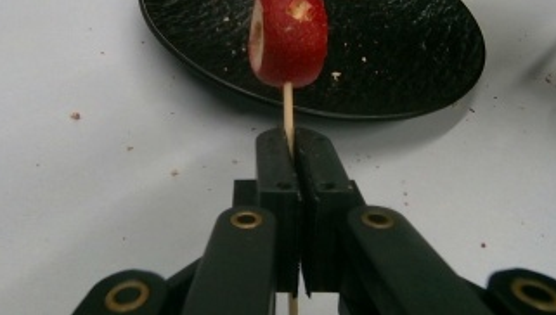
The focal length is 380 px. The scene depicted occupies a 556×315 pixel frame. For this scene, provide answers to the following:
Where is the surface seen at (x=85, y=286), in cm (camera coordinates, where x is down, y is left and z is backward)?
(4.4, 6.6, -12.6)

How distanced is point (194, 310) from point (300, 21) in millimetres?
66

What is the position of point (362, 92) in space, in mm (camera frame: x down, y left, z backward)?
(-33, -42, -192)

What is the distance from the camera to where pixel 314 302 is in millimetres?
133

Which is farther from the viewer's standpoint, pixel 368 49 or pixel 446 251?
pixel 368 49

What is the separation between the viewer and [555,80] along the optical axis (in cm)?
25.7

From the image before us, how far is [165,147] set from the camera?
0.548ft

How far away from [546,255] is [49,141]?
0.220 meters

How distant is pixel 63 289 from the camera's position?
0.408 feet

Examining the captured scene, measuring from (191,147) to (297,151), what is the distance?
0.089 meters

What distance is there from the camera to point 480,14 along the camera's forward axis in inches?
11.75

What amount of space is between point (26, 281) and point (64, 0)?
17.5 cm

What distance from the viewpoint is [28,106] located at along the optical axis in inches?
6.55

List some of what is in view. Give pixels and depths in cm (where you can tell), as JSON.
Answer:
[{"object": "plate", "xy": [404, 44], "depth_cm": 23.3}, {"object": "skewer", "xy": [288, 108]}]

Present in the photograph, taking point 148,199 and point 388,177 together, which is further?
point 388,177

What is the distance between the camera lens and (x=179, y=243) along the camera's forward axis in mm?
142

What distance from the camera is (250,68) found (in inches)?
7.39

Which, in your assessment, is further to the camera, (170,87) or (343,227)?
(170,87)
